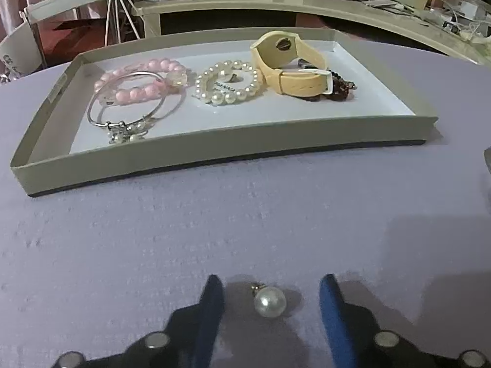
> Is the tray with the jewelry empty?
No, it has bracelets and a yellow-banded item in it.
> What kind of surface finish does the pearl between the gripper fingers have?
Smooth and shiny
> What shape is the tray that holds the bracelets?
The tray is rectangular.
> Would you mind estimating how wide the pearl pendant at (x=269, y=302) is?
roughly 1.4 cm
